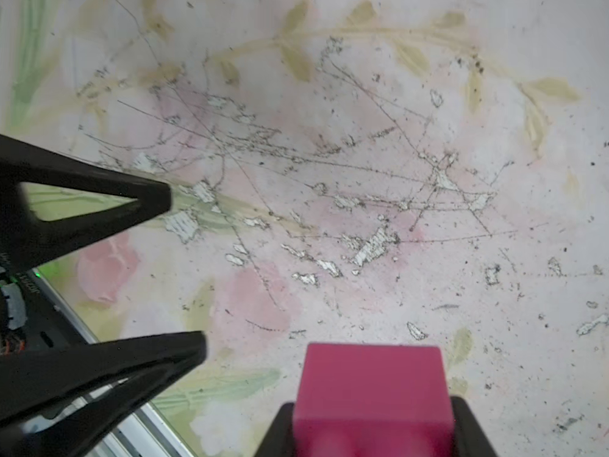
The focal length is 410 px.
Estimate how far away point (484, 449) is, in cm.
7.7
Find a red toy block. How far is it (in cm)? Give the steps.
Location: (373, 408)
Opposite edges: (295, 443), (450, 447)
Apparent size = sqrt((450 - 295)^2 + (447 - 443)^2) = 155 px
Physical size: about 3.0 cm
Depth = focal length * physical size / apparent size = 410 * 3.0 / 155 = 7.9 cm
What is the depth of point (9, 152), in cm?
17.1
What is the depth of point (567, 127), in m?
0.246
